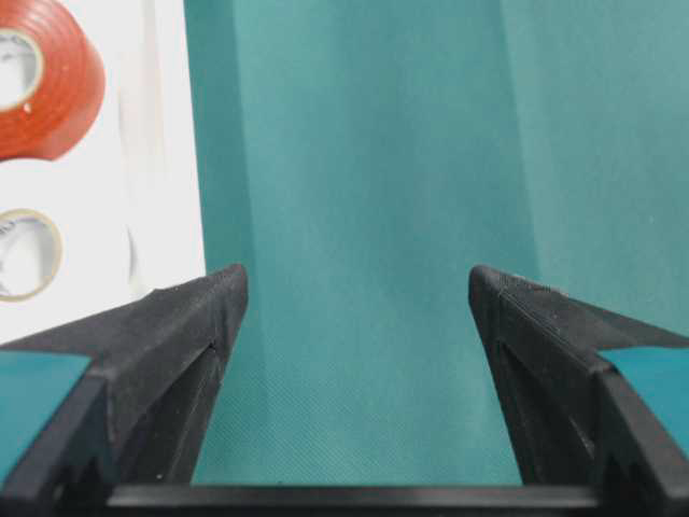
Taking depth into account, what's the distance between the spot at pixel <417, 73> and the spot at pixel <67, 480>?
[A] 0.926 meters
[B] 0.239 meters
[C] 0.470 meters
[B]

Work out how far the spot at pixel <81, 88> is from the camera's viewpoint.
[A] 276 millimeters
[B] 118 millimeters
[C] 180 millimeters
[A]

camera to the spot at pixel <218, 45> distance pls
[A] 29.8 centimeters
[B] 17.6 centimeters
[A]

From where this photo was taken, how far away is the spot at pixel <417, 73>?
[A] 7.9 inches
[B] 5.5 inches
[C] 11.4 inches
[C]

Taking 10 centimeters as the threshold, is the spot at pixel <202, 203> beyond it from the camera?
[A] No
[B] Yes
[B]

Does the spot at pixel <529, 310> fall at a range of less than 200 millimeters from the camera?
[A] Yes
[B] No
[A]

